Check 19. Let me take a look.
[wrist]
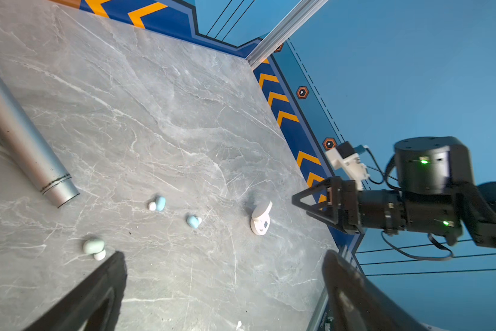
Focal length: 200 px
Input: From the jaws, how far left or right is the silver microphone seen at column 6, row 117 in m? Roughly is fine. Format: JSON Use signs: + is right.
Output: {"right_m": -0.23}
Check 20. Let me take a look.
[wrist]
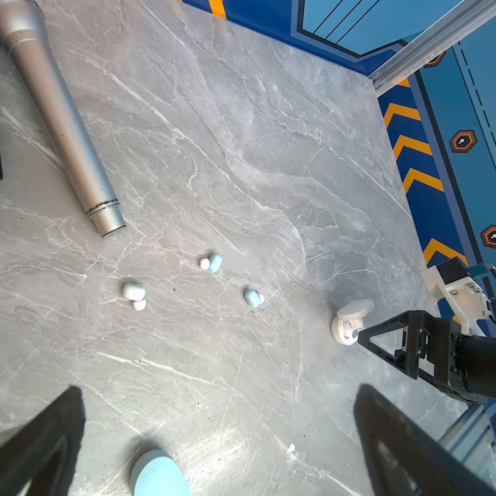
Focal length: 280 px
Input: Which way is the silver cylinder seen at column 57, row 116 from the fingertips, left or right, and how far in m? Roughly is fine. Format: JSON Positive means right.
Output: {"right_m": -0.14}
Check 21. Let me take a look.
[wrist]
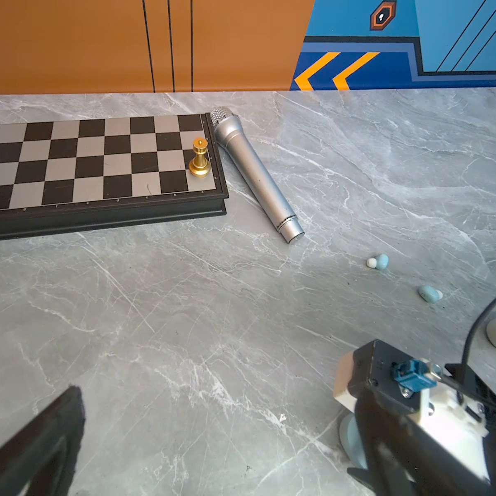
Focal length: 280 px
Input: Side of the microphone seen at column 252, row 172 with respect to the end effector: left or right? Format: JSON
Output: {"answer": "right"}
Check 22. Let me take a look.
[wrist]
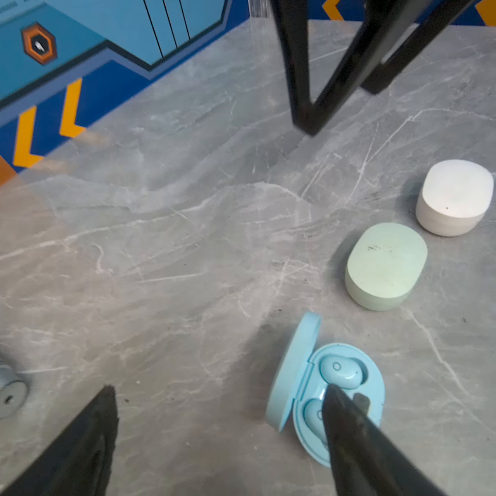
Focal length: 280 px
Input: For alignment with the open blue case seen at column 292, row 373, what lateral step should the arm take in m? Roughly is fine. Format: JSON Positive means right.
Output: {"right_m": 0.04}
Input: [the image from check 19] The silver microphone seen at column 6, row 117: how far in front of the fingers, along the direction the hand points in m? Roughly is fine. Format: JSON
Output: {"answer_m": 0.15}
